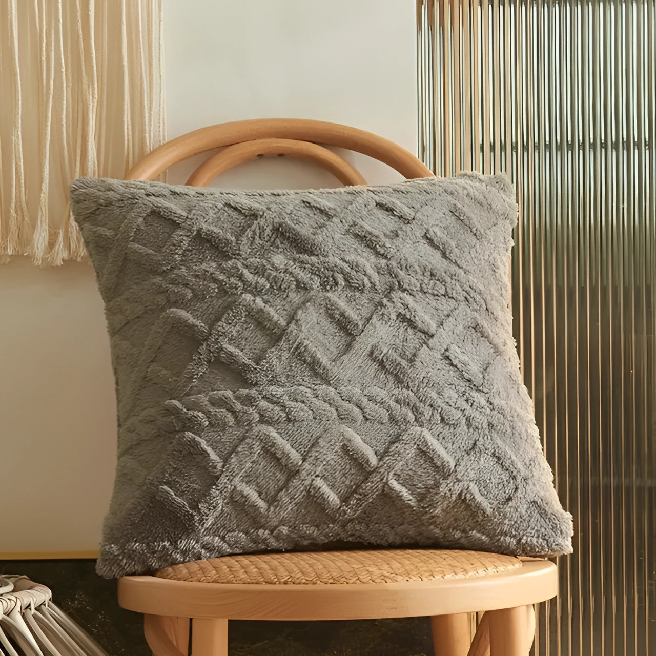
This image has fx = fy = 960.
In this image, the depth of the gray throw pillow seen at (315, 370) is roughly 90.3 centimetres.
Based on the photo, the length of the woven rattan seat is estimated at 31.6 centimetres.
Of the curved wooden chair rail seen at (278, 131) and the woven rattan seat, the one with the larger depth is the curved wooden chair rail.
